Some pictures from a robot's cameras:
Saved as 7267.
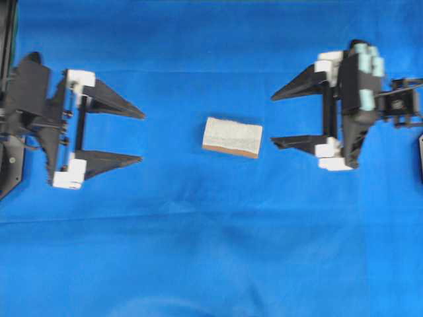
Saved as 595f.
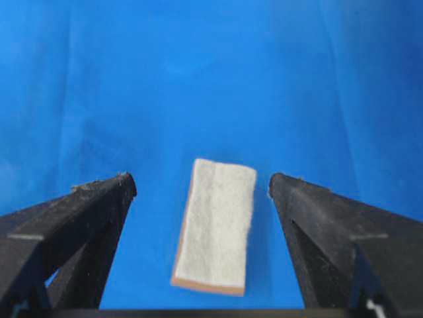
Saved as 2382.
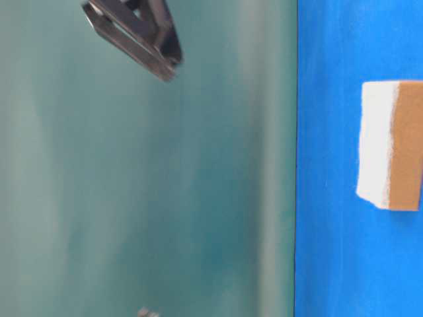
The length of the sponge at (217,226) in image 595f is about 110 mm.
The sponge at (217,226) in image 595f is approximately 55 mm in width.
